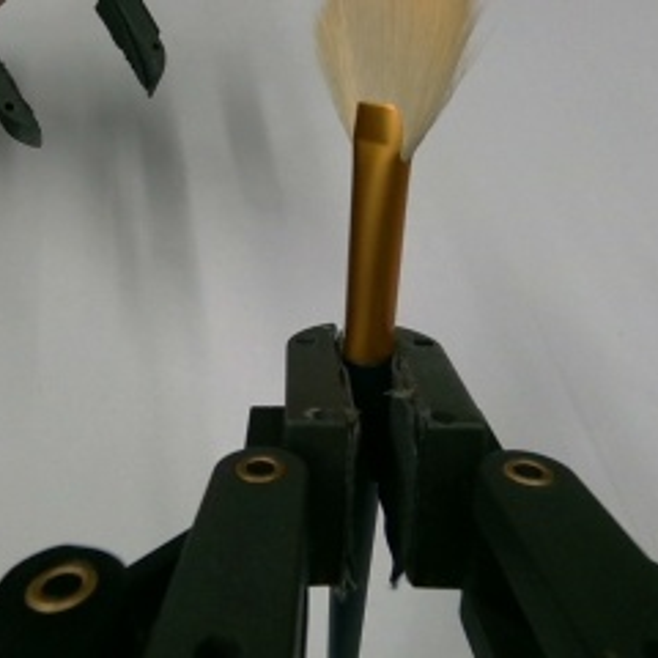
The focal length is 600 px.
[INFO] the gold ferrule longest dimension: 3.8 centimetres
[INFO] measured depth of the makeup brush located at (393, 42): 7.6 centimetres
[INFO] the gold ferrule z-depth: 8.2 centimetres
